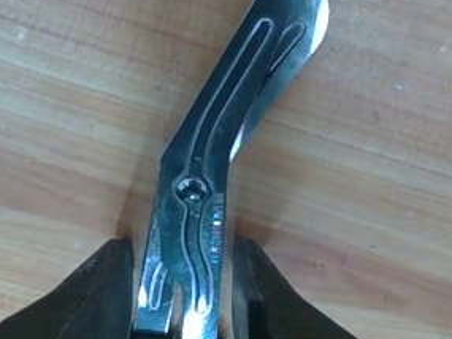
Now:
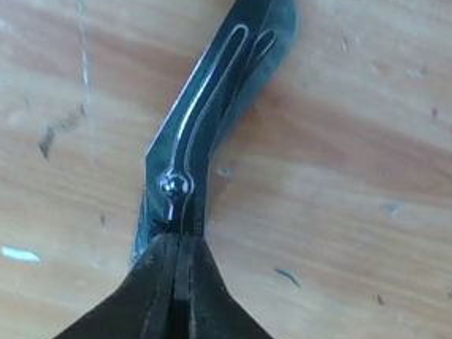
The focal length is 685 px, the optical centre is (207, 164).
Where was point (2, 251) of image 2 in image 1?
out of view
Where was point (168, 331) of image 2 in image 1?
on the gripper
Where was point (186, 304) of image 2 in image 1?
on the gripper
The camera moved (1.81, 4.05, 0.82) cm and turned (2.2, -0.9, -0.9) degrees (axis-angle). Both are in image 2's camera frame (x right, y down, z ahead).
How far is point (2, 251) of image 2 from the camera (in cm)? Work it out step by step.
In image 1: out of view, so can't triangulate
Estimated depth ≈ 16.3 cm
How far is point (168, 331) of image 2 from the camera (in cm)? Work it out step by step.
In image 1: it moves with the camera, so can't triangulate
Estimated depth ≈ 9.4 cm
